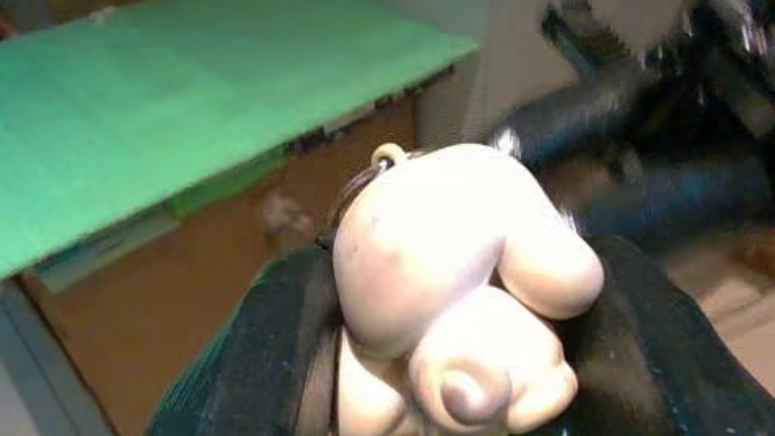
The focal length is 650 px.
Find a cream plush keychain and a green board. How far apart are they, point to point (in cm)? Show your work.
Cream plush keychain: at (447, 337), depth ≈ 8.1 cm
Green board: at (33, 139), depth ≈ 63.6 cm
Offset across the image ≈ 37.6 cm
Depth offset = 63.6 - 8.1 = 55.5 cm
Distance = sqrt(offset across the image^2 + depth offset^2) = sqrt(37.6^2 + 55.5^2) = 67.0 cm
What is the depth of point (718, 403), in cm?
6.3
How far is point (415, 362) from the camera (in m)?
0.083
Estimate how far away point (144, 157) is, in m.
0.602
